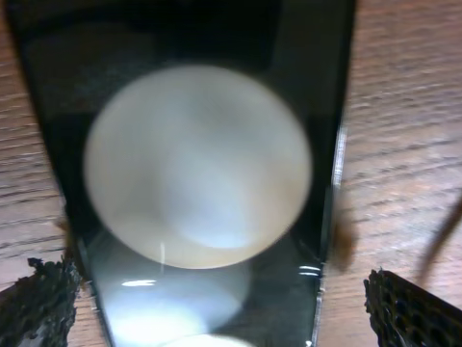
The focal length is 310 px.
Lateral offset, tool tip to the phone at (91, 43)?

3.0 cm to the left

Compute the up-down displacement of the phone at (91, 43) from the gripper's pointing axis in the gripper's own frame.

6.8 cm up

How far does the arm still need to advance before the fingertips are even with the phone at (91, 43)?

Approximately 0.6 cm

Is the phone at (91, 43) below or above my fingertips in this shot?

Above

